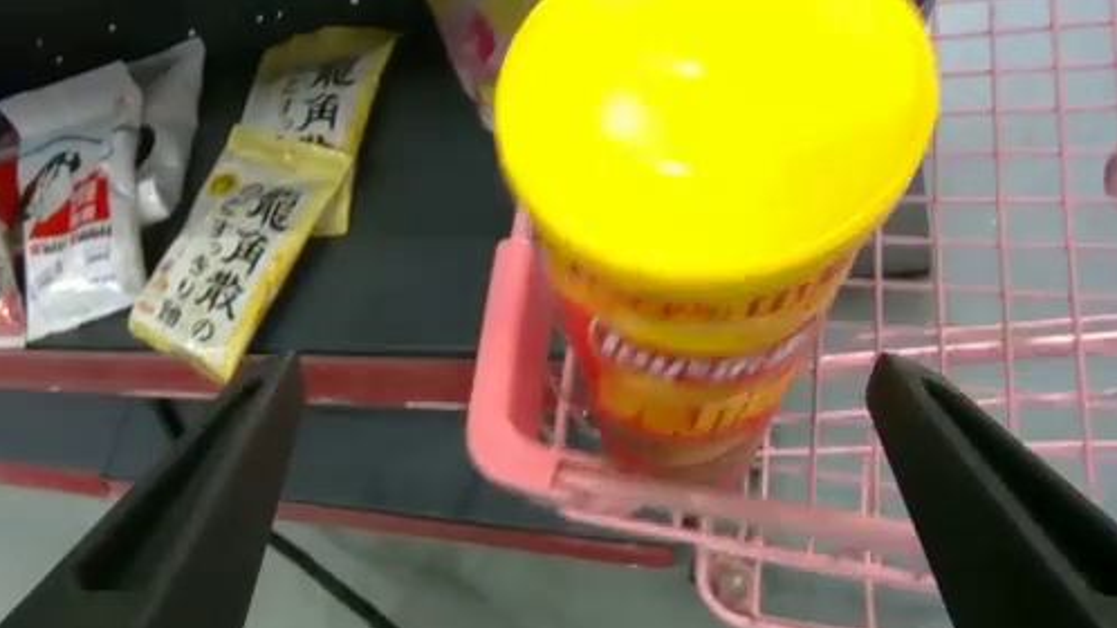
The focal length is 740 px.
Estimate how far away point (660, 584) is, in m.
0.88
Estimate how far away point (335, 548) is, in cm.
103.9
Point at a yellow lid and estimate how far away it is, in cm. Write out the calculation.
Pixel: (716, 122)
Edge pixels: (499, 143), (927, 143)
Size in the image = 927 − 499 = 428 px
True size ≈ 6.3 cm
Distance from the camera = focal length × true size / size in the image = 740 × 6.3 / 428 = 10.9 cm
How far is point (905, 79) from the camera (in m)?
0.11
